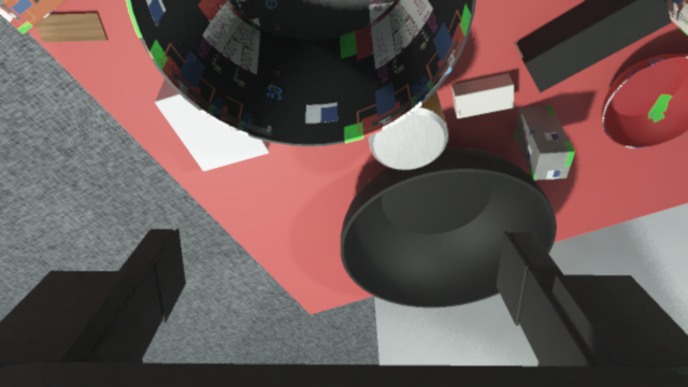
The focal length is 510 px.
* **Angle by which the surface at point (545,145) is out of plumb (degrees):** 0°
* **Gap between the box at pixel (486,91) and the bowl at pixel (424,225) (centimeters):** 3.2 centimetres
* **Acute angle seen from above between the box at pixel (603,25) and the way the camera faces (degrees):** 55°
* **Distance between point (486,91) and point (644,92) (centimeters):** 18.5 centimetres
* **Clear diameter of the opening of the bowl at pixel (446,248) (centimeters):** 24.9 centimetres
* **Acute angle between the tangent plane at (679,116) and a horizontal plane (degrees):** 59°
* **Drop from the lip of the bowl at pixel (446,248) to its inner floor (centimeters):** 8.5 centimetres
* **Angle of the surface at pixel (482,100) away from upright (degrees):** 90°
